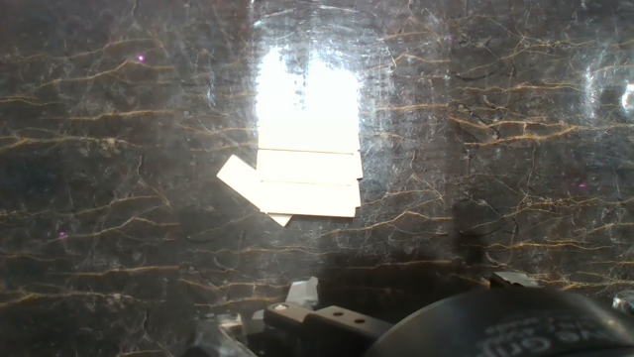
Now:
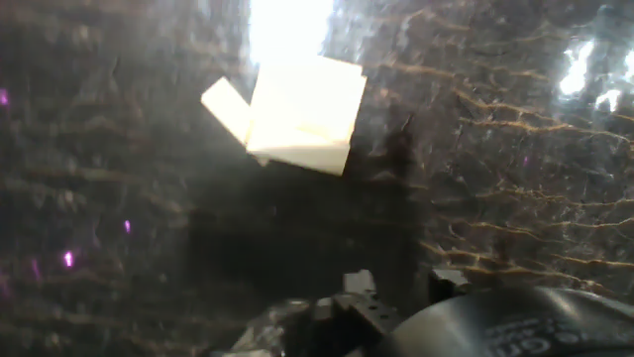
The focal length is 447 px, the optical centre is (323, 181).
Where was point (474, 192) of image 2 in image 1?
[501, 213]
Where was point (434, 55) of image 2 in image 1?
[423, 90]
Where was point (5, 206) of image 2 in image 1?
[60, 312]
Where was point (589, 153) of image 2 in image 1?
[609, 148]
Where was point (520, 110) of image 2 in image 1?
[523, 123]
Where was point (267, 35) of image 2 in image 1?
[267, 108]
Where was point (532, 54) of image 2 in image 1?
[519, 68]
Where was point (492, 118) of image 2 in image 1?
[497, 136]
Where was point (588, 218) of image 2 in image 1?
[631, 216]
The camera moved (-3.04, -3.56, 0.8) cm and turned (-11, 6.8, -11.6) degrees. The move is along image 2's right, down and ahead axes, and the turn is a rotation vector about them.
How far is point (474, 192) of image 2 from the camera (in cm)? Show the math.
In image 1: (501, 213)
Lens distortion: small
Without the rotation = (501, 213) rotated by (11, -6.8, 11.6) degrees = (441, 156)
Disparity in y = 156 − 192 = -36 px
Pixels from centre = 156 − 181 = -25 px
Depth = (focal length × move down − pixels from centre × move ahead) ÷ disparity = (447 × (-3.56) − (-25) × 0.8) ÷ (-36) = (-1591.32 − (-20)) ÷ (-36) = -1571.32 ÷ (-36) = 43.6 cm
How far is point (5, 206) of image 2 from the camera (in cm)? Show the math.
In image 1: (60, 312)
Lens distortion: small
Without the rotation = (60, 312) rotated by (11, -6.8, 11.6) degrees = (-23, 167)
Disparity in y = 167 − 206 = -39 px
Pixels from centre = 167 − 181 = -14 px
Depth = (focal length × move down − pixels from centre × move ahead) ÷ disparity = (447 × (-3.56) − (-14) × 0.8) ÷ (-39) = (-1591.32 − (-11.2)) ÷ (-39) = -1580.12 ÷ (-39) = 40.5 cm
